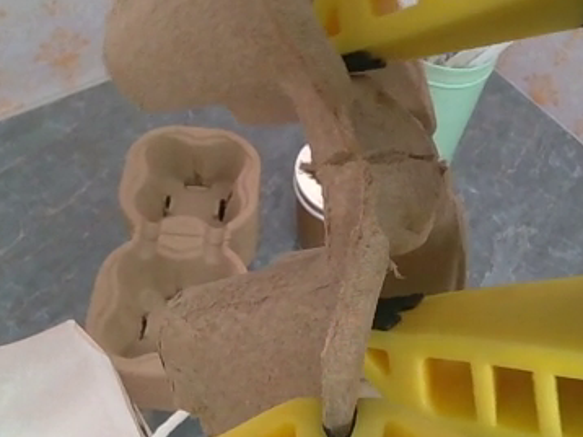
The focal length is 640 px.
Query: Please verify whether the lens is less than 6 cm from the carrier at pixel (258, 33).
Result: no
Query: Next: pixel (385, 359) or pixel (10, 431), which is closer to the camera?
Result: pixel (385, 359)
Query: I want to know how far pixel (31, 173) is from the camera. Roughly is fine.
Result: 63 cm
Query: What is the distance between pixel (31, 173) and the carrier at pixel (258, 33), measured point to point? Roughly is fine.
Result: 59 cm
